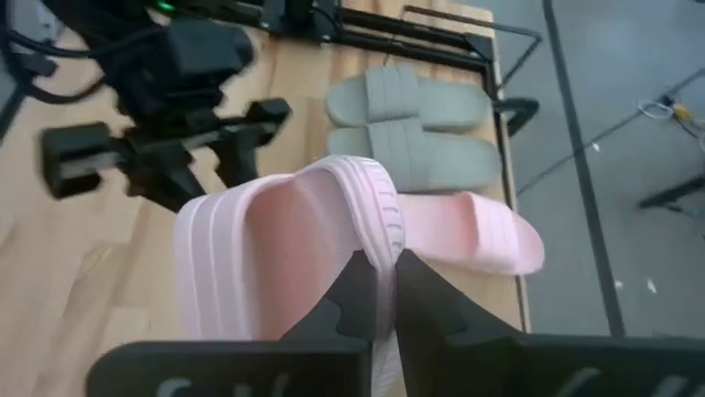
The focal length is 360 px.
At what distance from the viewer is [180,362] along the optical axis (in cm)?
3.4

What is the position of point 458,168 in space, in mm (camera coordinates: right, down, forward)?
(157, -48, 516)

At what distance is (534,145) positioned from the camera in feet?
5.65

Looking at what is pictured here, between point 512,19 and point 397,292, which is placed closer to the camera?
point 397,292

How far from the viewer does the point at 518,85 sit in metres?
1.87

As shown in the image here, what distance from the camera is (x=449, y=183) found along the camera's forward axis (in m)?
0.50

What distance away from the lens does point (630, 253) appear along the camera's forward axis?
1.57m

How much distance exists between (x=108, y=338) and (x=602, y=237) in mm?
1826

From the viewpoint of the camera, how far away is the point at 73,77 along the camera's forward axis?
21.61 inches

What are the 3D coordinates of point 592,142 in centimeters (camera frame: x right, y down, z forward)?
(122.6, -29.6, 179.2)

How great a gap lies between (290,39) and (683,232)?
2009mm

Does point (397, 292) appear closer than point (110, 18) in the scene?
Yes

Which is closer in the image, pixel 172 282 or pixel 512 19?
pixel 172 282

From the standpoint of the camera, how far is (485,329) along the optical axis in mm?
61

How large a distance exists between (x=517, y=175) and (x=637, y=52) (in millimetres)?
1354

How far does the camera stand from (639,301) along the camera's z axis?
148.6 cm

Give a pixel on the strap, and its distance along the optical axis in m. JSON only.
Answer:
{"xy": [221, 256], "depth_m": 0.131}

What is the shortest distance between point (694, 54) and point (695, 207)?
1159 millimetres
